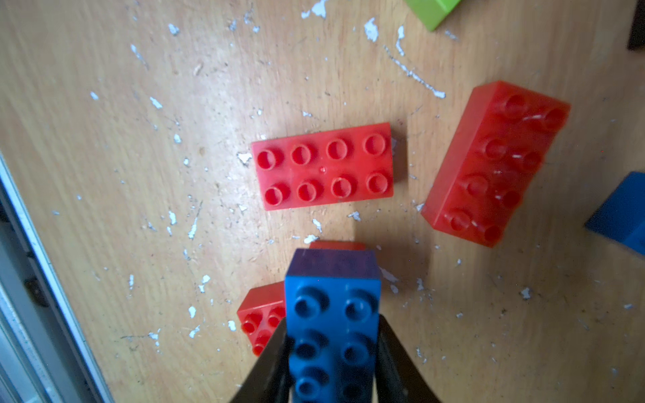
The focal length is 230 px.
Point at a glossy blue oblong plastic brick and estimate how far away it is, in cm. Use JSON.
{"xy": [332, 281], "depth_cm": 7.4}
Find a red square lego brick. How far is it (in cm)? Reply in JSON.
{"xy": [514, 119], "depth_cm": 8.8}
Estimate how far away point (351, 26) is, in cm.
10.3
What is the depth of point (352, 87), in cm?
11.0
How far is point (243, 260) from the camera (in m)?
0.143
